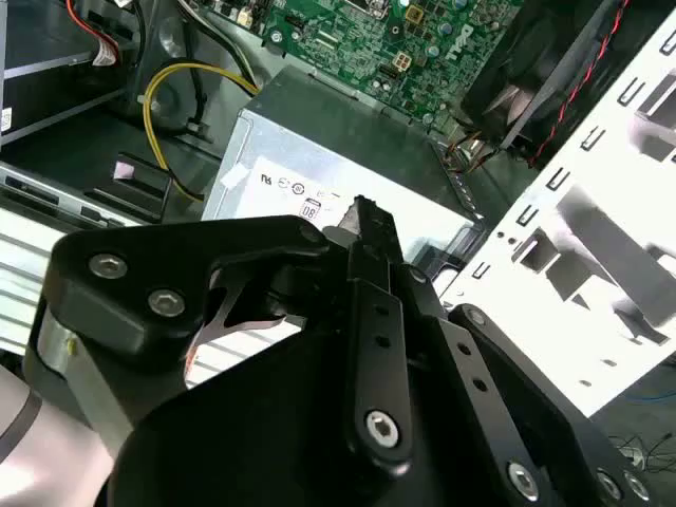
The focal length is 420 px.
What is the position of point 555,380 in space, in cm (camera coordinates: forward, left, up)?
(51.0, -26.9, -16.1)

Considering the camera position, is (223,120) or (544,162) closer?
(544,162)

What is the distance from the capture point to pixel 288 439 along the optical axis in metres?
0.07

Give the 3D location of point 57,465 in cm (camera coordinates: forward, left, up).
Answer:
(38.7, 26.1, -20.1)

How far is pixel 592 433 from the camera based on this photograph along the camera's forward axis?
3.57 inches

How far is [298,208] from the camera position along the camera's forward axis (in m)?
0.23

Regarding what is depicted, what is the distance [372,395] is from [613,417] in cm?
223.3

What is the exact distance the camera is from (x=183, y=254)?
8.8 centimetres

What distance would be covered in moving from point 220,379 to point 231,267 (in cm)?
3.2

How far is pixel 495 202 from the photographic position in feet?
0.81

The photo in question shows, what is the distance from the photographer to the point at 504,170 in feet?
0.85

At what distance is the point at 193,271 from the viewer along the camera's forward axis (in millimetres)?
85

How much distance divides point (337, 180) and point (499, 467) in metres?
0.17

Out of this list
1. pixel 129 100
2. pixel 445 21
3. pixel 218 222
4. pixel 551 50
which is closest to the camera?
pixel 218 222

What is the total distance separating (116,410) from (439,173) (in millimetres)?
245

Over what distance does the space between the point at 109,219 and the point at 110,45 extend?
0.13 metres

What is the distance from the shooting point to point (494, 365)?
0.11 m

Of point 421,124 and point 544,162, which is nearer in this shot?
point 544,162

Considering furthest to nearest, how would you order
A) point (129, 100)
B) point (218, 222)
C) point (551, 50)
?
point (129, 100) → point (551, 50) → point (218, 222)

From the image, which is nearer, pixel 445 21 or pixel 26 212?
pixel 26 212

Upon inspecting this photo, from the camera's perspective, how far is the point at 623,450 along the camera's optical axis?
6.377ft

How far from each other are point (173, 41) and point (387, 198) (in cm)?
23.0

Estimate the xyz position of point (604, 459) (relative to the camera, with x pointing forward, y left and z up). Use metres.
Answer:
(0.084, -0.055, -0.043)
